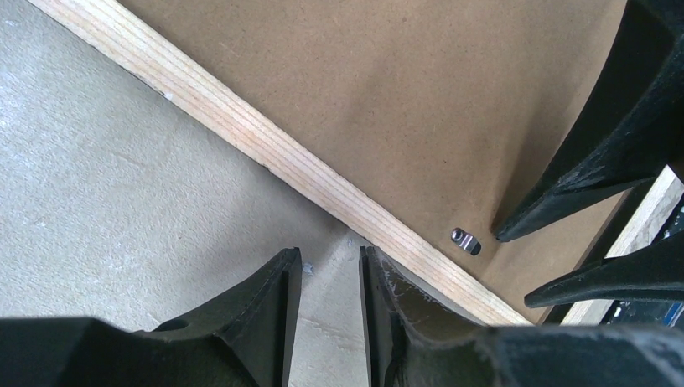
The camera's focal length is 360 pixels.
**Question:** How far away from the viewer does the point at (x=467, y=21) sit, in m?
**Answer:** 0.152 m

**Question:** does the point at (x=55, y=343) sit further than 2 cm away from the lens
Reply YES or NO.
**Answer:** YES

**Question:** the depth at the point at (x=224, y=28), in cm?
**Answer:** 12.1 cm

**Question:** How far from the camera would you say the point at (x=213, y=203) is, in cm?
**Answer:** 14.1 cm

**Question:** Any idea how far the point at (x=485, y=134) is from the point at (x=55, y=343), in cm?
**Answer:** 17.0 cm

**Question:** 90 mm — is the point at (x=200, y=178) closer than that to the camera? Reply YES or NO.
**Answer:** NO

